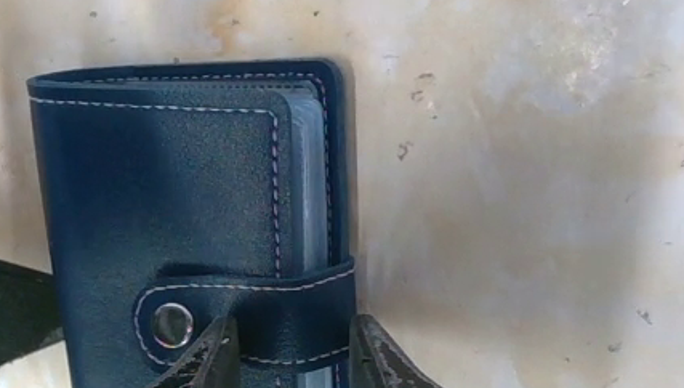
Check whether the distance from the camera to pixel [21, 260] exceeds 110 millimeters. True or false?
True
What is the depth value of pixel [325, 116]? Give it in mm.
141 millimeters
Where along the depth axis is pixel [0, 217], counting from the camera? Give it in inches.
8.2 inches
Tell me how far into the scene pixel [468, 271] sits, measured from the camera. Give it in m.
0.142 meters
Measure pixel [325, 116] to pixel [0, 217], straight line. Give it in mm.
125 millimeters
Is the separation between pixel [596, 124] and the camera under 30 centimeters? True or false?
True
